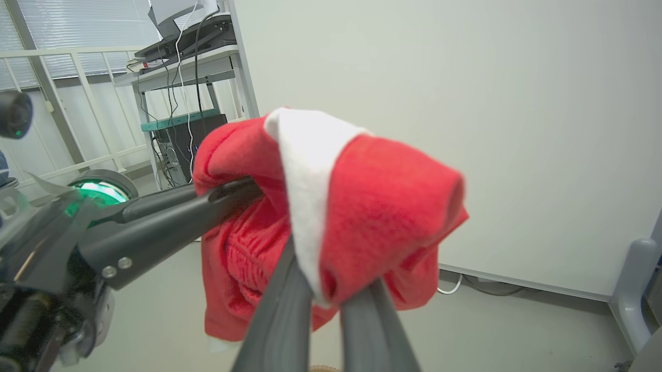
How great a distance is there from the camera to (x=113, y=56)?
2150 millimetres

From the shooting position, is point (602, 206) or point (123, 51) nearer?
point (602, 206)

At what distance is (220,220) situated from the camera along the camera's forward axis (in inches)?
4.37

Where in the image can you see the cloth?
(382, 206)

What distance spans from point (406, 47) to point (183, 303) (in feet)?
3.307

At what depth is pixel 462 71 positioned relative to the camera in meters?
0.522

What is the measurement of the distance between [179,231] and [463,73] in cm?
59.8

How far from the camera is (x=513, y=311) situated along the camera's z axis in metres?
0.646

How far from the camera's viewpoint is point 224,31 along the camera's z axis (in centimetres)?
92.1

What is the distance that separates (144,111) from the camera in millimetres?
1695

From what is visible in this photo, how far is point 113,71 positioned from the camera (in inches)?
84.64

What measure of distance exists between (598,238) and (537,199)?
15.0 cm

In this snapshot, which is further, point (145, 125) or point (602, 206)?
point (145, 125)

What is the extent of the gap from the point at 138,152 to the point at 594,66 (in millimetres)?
3240

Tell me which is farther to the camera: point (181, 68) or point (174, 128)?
point (174, 128)

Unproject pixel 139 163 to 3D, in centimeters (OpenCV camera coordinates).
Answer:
(-184.9, -20.2, 245.4)

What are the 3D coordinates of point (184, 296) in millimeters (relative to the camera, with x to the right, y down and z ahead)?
(-504, 395, 876)

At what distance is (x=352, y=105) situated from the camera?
0.674 meters
